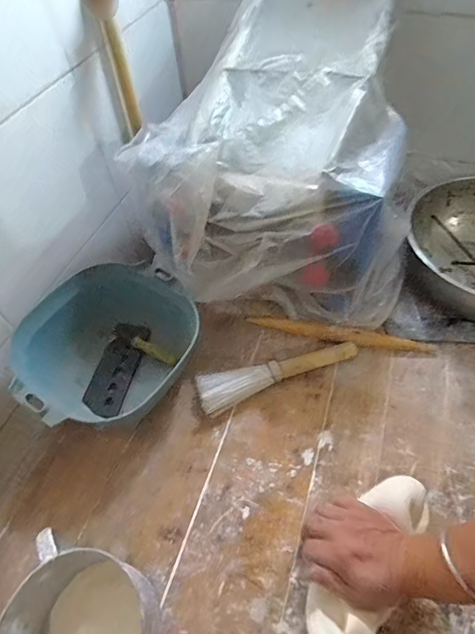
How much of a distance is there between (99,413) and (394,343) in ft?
1.529

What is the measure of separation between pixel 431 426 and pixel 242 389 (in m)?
0.273

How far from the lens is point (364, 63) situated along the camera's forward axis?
1.775 ft

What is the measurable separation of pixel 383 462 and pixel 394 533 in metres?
0.116

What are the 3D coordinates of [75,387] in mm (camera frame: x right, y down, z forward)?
(-239, 104, 584)

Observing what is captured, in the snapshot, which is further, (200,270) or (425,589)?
(200,270)

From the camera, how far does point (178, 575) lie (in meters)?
0.466

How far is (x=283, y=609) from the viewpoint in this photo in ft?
1.452

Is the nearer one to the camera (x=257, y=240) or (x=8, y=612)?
(x=8, y=612)

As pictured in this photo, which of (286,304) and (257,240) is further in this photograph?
(286,304)

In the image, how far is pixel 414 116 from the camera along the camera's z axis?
3.403 feet

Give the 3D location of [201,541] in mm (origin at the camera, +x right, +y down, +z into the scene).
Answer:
(-44, 279, 487)

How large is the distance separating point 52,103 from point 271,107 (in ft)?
1.102

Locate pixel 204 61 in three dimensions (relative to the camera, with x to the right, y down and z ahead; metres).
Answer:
(-0.072, -0.552, 0.867)

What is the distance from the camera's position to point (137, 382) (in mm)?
625

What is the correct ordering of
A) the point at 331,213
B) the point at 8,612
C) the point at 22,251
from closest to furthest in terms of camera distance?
the point at 8,612 → the point at 331,213 → the point at 22,251

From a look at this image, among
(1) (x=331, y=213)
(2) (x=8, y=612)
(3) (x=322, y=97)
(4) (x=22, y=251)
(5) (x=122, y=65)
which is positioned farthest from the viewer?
(5) (x=122, y=65)

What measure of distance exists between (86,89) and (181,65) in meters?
0.316

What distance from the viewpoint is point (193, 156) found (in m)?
0.537

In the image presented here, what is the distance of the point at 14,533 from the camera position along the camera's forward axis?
50.6cm

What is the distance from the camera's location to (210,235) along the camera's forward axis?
1.895ft

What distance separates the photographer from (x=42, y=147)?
0.619 m

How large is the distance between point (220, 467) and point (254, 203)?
1.183ft
